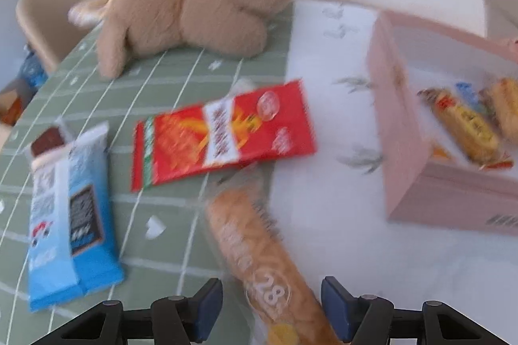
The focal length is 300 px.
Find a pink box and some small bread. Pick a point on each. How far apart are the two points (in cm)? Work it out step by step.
Pink box: pixel (497, 200), depth ≈ 14.7 cm
Small bread: pixel (280, 295), depth ≈ 13.3 cm
Gap in the image plane ≈ 14.5 cm
Depth gap = 14.7 − 13.3 = 1.4 cm
Straight-line distance = √(gap in the image plane² + depth gap²) = √(14.5² + 1.4²) = 14.6 cm
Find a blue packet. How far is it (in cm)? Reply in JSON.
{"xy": [74, 262], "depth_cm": 17.3}
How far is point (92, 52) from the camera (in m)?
0.33
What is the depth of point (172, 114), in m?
0.22
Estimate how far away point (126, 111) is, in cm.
25.9
